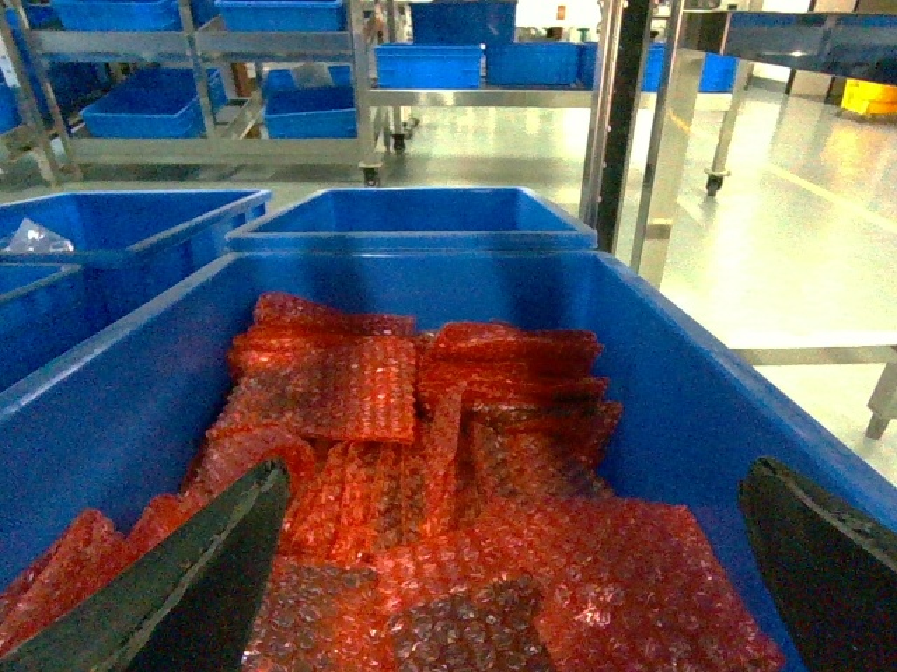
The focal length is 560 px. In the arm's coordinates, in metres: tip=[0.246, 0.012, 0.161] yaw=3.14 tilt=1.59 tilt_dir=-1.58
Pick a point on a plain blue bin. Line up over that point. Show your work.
Plain blue bin: at (702, 413)
Going straight down, the gripper lands: below the picture
Gap right in the picture ~ 0.117 m
Gap up in the picture ~ 0.162 m
Picture right, in the arm's axes = (cos(yaw), sin(yaw)) = (cos(3.14), sin(3.14)) = (-1.000, 0.002)
Picture up, in the arm's axes = (-sin(yaw), cos(yaw)) = (-0.002, -1.000)
Move = gap right * picture right + gap up * picture up = 0.117 * (-1.000, 0.002) + 0.162 * (-0.002, -1.000) = (-0.117, -0.162) m
Target = tip + move = (0.246, 0.012) + (-0.117, -0.162) = (0.129, -0.150) m
Distance to move = sqrt((-0.117)**2 + (-0.162)**2) = 0.200 m
Already lined up (within 0.02 m)? 0.200 >= 0.02, so no
